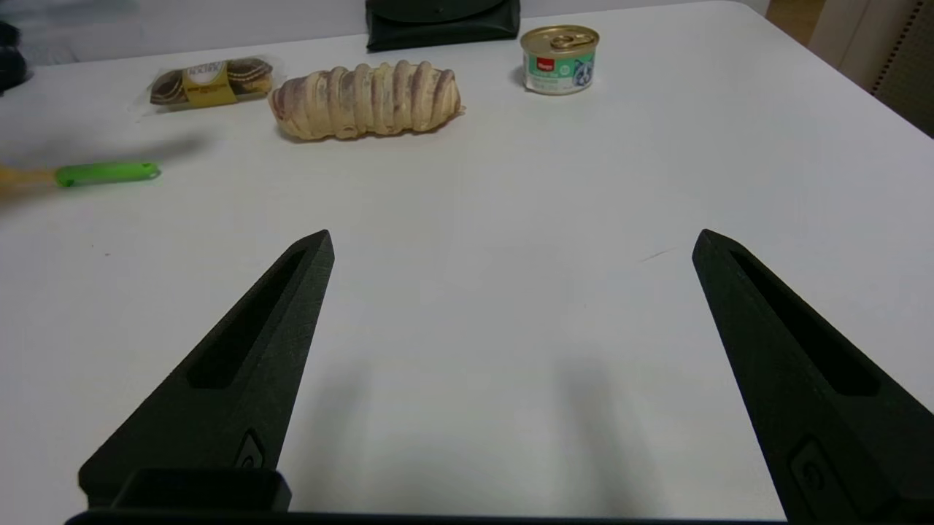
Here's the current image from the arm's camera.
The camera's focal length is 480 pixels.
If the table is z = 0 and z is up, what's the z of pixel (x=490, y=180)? 0.0 centimeters.
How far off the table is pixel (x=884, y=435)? 11.5 centimeters.
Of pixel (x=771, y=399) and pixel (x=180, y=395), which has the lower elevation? Pixel (x=771, y=399).
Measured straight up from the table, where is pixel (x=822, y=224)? 0.0 centimeters.
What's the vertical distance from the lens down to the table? 18.2 centimeters.
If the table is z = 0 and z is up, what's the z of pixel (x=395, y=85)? 3.9 centimeters.
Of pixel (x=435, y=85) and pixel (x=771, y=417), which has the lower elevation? Pixel (x=435, y=85).
